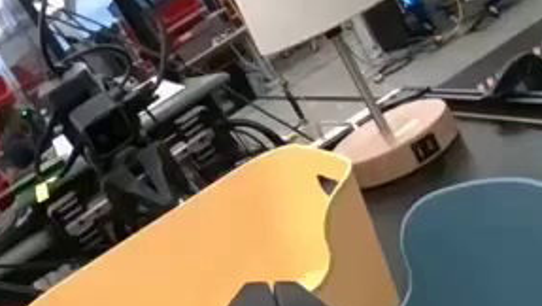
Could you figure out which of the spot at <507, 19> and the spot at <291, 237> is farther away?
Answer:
the spot at <507, 19>
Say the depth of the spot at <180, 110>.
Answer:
43.0 inches
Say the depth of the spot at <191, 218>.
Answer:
19.5 inches
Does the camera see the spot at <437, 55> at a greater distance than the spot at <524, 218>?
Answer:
yes
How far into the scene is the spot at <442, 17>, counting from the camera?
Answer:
163.5 inches
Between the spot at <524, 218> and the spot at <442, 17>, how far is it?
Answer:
162.0 inches
